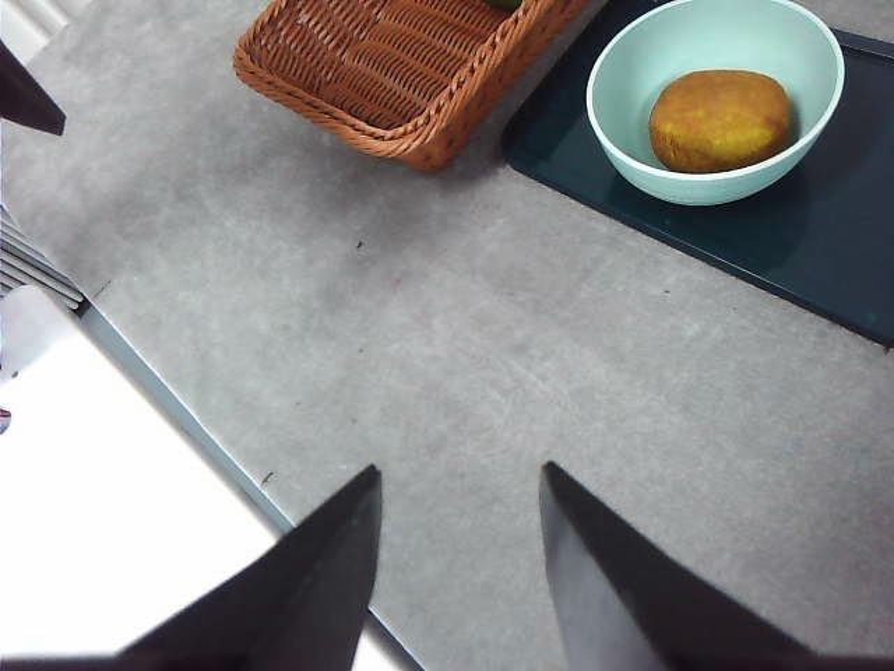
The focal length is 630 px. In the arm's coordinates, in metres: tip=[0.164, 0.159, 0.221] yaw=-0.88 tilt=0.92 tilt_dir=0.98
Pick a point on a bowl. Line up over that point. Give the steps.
Bowl: pixel (616, 125)
Where the gripper would land: (605, 596)
Gap right in the picture: about 0.036 m
Gap up in the picture: about 0.239 m
Picture right, in the arm's axes = (cos(yaw), sin(yaw)) = (cos(-0.88), sin(-0.88)) = (0.637, -0.771)
Picture up, in the arm's axes = (-sin(yaw), cos(yaw)) = (0.771, 0.637)
Move = gap right * picture right + gap up * picture up = 0.036 * (0.637, -0.771) + 0.239 * (0.771, 0.637) = (0.207, 0.124) m
Target = tip + move = (0.164, 0.159) + (0.207, 0.124) = (0.371, 0.283) m
Length of the move = sqrt(0.207^2 + 0.124^2) = 0.241 m
Lined up before moving (within 0.02 m)? 0.241 >= 0.02, so no
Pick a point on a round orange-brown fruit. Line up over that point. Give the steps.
Round orange-brown fruit: pixel (720, 119)
Where the gripper would land: (605, 596)
Gap right in the picture: about 0.087 m
Gap up in the picture: about 0.218 m
Picture right, in the arm's axes = (cos(yaw), sin(yaw)) = (cos(-0.88), sin(-0.88)) = (0.637, -0.771)
Picture up, in the arm's axes = (-sin(yaw), cos(yaw)) = (0.771, 0.637)
Move = gap right * picture right + gap up * picture up = 0.087 * (0.637, -0.771) + 0.218 * (0.771, 0.637) = (0.223, 0.072) m
Target = tip + move = (0.164, 0.159) + (0.223, 0.072) = (0.387, 0.231) m
Length of the move = sqrt(0.223^2 + 0.072^2) = 0.234 m
Lined up before moving (within 0.02 m)? 0.234 >= 0.02, so no
